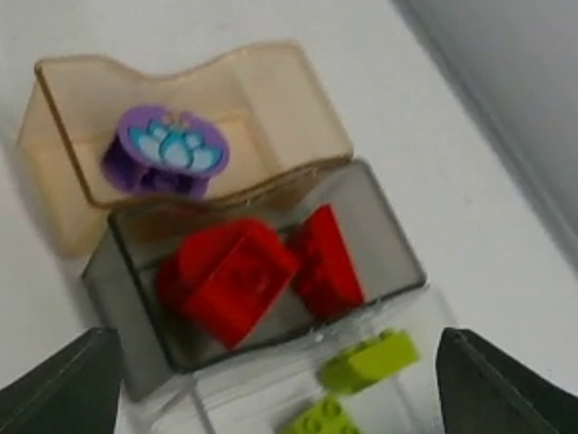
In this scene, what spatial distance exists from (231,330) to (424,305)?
17.3 centimetres

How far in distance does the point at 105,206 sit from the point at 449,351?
22.1 centimetres

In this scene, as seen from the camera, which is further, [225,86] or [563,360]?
[563,360]

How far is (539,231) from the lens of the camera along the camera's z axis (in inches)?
22.68

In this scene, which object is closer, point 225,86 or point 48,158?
point 48,158

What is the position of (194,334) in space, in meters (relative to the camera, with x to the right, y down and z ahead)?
(-0.048, 0.059, 0.377)

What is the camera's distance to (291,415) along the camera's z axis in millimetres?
398

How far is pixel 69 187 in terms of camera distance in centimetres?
39.5

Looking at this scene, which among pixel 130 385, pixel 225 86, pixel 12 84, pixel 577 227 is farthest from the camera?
pixel 577 227

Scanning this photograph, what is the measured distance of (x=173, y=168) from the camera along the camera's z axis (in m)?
0.39

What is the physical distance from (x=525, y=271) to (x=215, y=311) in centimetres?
28.7

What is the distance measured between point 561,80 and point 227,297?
0.37 meters

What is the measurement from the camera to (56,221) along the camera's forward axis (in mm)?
385

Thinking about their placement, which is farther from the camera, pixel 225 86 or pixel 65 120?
pixel 225 86

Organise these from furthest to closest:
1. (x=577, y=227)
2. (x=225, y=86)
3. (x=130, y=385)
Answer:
(x=577, y=227) > (x=225, y=86) > (x=130, y=385)

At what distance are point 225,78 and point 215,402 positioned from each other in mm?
184

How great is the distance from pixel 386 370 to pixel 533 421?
1.023 feet

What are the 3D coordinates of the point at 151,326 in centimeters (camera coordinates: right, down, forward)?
(-5.8, 4.6, 31.3)

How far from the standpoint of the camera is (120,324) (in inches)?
13.51

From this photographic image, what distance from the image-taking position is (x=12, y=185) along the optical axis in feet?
1.26

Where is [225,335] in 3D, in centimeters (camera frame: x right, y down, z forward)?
(-3.0, 5.6, 35.1)

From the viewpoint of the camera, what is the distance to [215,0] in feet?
1.71

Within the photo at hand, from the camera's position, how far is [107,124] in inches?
16.21
